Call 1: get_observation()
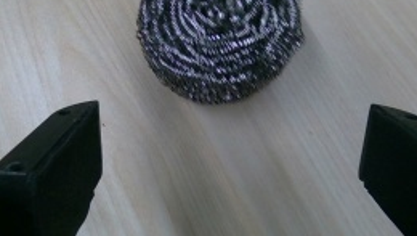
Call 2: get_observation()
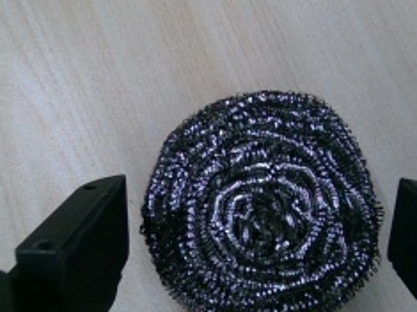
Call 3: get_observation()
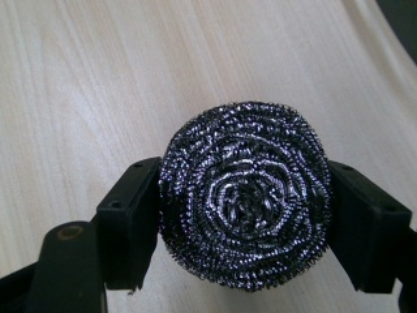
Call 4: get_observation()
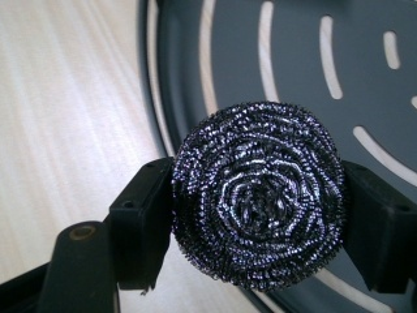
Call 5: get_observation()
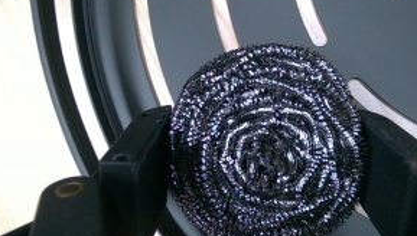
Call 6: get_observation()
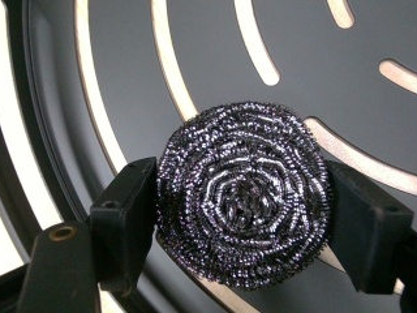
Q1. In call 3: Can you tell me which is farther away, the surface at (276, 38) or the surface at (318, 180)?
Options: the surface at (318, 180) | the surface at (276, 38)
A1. the surface at (276, 38)

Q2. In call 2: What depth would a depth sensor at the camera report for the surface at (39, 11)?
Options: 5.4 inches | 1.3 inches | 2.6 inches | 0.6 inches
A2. 5.4 inches

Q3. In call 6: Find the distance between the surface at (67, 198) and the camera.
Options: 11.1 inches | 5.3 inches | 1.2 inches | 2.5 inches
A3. 5.3 inches

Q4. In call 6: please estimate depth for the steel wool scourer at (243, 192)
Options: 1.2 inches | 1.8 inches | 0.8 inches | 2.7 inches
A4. 2.7 inches

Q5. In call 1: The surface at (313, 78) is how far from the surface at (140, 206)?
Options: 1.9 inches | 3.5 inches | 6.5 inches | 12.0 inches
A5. 3.5 inches

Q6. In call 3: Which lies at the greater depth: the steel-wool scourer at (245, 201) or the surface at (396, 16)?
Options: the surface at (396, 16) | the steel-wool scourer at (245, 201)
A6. the surface at (396, 16)

